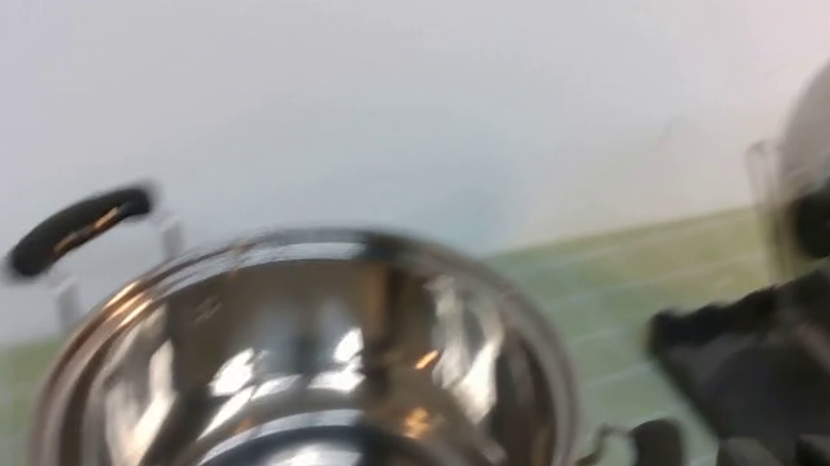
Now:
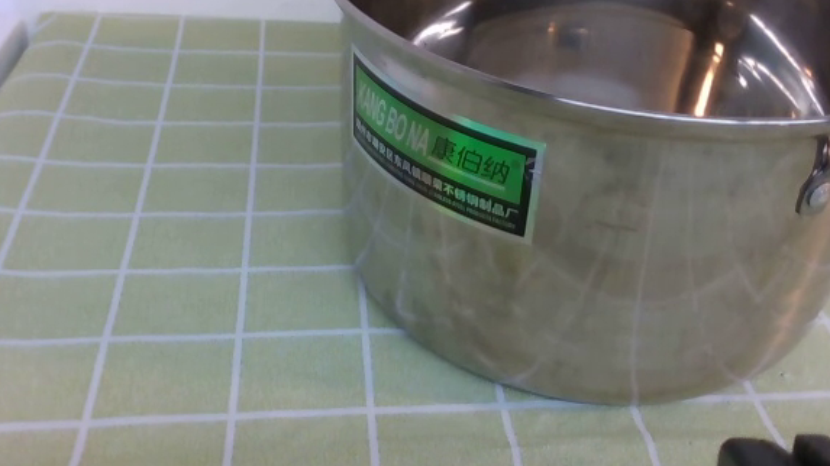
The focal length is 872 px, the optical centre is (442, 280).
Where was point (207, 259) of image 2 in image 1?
out of view
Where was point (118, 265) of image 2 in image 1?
out of view
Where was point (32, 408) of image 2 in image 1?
out of view
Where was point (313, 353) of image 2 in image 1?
out of view
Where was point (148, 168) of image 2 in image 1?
out of view
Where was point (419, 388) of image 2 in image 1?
out of view
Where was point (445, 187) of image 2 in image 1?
out of view
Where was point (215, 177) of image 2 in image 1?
out of view
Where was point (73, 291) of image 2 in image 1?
out of view
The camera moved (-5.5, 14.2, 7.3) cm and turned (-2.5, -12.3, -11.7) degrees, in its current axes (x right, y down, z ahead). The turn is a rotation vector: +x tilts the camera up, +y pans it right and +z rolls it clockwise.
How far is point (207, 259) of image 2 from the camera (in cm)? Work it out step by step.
In image 1: out of view, so can't triangulate
Estimated depth ≈ 39.0 cm
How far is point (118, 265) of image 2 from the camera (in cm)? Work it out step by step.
In image 1: out of view, so can't triangulate
Estimated depth ≈ 38.3 cm
